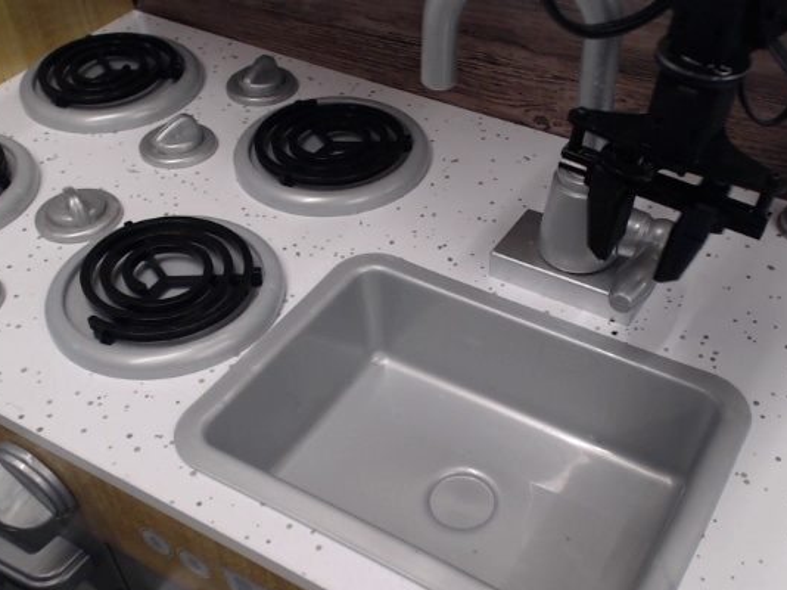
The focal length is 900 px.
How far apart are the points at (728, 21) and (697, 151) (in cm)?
5.8
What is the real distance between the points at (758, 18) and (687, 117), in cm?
5.0
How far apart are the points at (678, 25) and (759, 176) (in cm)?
7.7
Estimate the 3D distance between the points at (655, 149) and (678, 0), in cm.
6.5
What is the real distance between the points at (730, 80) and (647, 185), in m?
0.07
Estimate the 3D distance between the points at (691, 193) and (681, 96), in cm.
5.1
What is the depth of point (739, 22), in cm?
34.8
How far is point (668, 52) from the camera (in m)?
0.37
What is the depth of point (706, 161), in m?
0.40
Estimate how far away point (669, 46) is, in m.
0.37
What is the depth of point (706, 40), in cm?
35.8
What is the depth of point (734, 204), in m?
0.41
